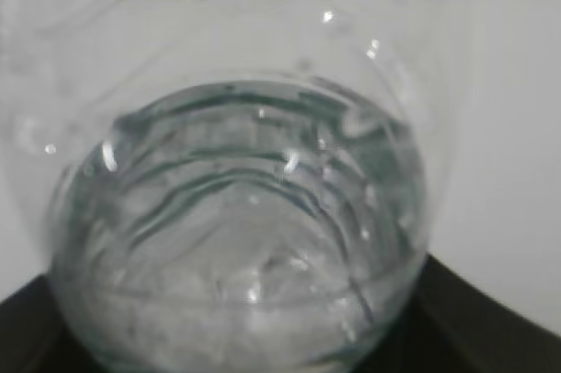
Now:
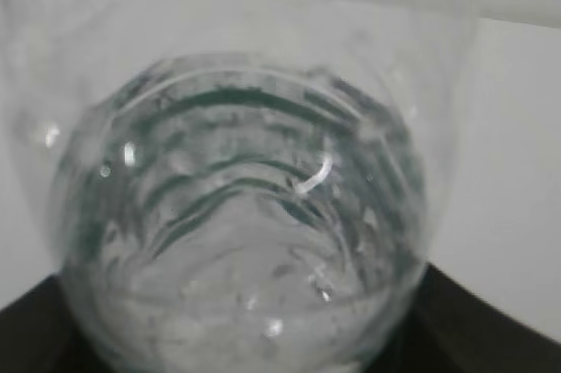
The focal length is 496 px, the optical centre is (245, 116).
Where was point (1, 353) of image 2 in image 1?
on the gripper
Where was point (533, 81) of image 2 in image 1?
out of view
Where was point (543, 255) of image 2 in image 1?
out of view
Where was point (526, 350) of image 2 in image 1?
on the gripper
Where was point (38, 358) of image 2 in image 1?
on the gripper
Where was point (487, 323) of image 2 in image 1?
on the gripper
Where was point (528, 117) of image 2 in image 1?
out of view
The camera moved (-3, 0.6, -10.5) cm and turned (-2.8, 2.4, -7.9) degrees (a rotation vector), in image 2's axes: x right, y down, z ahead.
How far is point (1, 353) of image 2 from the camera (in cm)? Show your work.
Match in image 1: it moves with the camera, so can't triangulate
Depth by eye: about 6.3 cm
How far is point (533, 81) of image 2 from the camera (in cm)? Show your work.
Match in image 1: out of view, so can't triangulate
Depth by eye: about 35.0 cm
